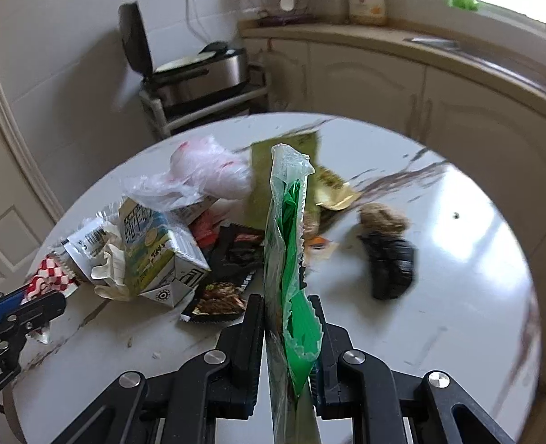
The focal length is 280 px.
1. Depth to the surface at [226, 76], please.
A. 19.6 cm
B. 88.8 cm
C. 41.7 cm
B.
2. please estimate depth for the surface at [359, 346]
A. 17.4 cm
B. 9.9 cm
A.
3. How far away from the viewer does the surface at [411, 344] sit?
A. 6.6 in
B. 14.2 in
A.
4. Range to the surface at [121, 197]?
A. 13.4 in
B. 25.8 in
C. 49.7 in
A.
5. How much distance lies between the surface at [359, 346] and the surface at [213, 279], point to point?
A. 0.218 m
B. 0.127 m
B.
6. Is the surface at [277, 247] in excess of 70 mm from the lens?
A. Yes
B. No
A.
